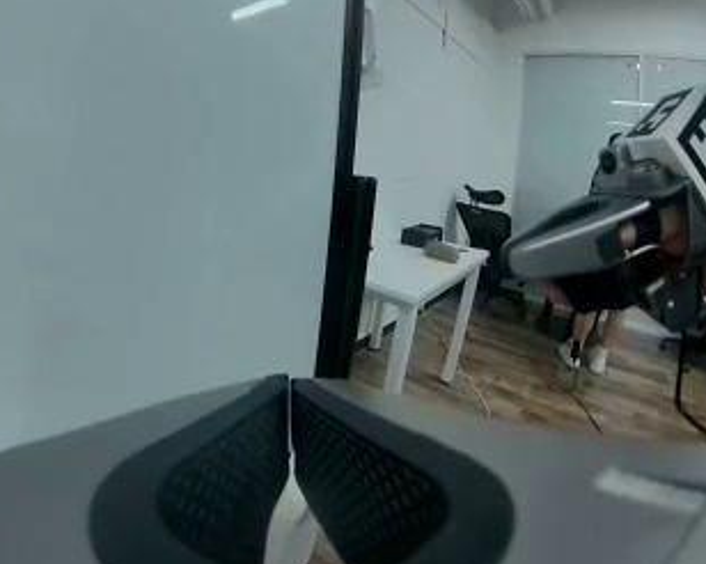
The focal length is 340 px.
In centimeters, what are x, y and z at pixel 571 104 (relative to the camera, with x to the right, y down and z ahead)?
(211.6, -152.7, 280.6)

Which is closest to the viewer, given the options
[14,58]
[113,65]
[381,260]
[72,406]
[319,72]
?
[14,58]

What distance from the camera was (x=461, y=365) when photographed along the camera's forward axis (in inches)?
88.16

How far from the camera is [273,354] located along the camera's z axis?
0.251 m

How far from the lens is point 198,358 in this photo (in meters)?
0.194

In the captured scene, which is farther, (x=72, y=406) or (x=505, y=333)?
(x=505, y=333)

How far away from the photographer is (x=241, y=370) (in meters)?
0.229

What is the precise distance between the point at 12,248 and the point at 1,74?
0.069 metres

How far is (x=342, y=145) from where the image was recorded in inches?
9.43

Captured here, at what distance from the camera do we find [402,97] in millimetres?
1869

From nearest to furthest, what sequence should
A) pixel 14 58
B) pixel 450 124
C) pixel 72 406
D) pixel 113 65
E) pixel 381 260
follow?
pixel 14 58 → pixel 113 65 → pixel 72 406 → pixel 381 260 → pixel 450 124

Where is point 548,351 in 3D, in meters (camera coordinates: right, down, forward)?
(1.441, 0.543, 2.525)

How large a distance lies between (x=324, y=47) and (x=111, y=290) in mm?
198

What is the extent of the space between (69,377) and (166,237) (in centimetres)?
8.4

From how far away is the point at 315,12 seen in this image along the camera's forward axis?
0.180 m

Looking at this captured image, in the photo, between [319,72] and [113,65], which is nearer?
[113,65]

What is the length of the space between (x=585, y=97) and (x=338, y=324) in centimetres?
367.4

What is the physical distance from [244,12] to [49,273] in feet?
0.537

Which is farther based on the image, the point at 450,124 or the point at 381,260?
the point at 450,124

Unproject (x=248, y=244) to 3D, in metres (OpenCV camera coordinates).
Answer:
(-0.062, -0.022, 0.198)

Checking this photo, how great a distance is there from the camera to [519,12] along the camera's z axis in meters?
2.756

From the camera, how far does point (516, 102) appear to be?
3.013 m

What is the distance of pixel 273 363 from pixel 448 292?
304.6cm
